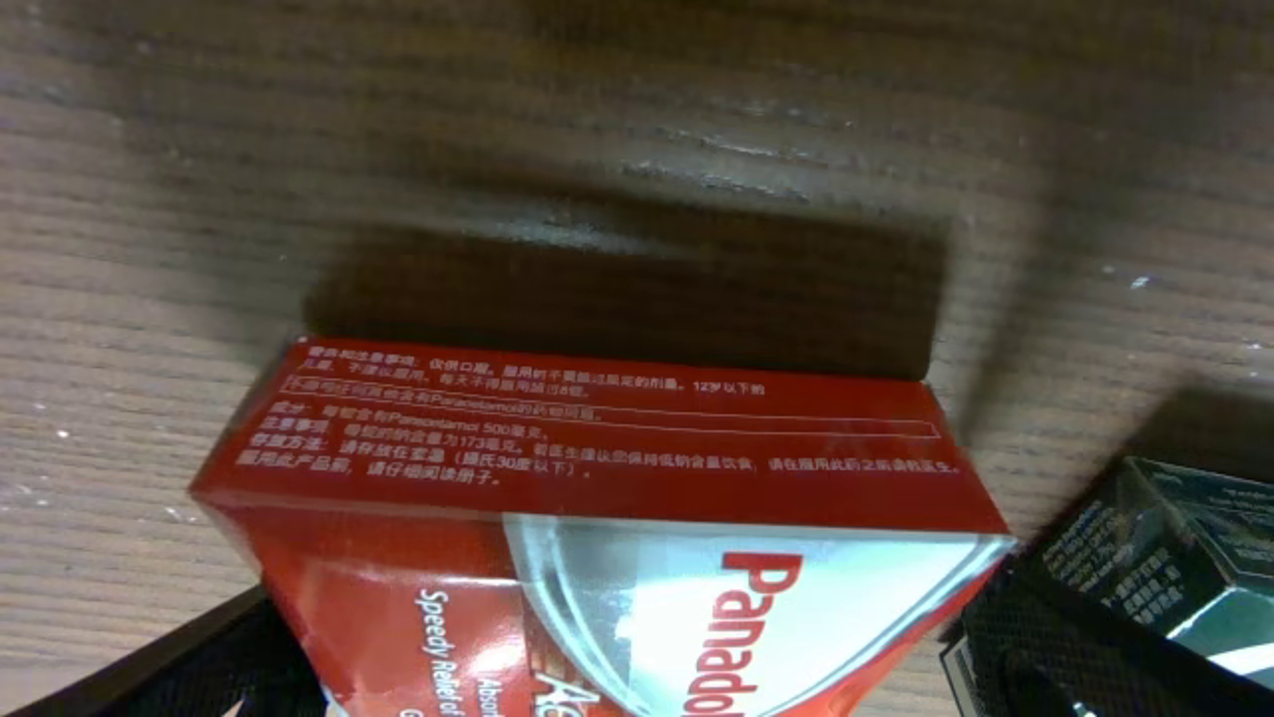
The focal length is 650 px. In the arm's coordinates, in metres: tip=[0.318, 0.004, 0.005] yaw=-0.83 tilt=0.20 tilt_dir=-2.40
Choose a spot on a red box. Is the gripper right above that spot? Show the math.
Red box: pixel (560, 536)
Spot straight below the gripper: (637, 498)
Error right in the image ≈ -0.008 m
Error up in the image ≈ 0.032 m (measured parallel to the ground, though from here the point appears below the landing spot)
Image right, in the arm's axes = (cos(yaw), sin(yaw)) = (cos(-0.83), sin(-0.83)) = (0.675, -0.738)
Image up, in the arm's axes = (-sin(yaw), cos(yaw)) = (0.738, 0.675)
Move = error right · image right + error up · image up = -0.008 · (0.675, -0.738) + 0.032 · (0.738, 0.675) = (0.018, 0.028) m
New position = tip + move = (0.318, 0.004) + (0.018, 0.028) = (0.336, 0.032) m
Length of the move = √(0.018² + 0.028²) = 0.033 m
Lined up (within 0.02 m)? 0.033 ≥ 0.02, so no
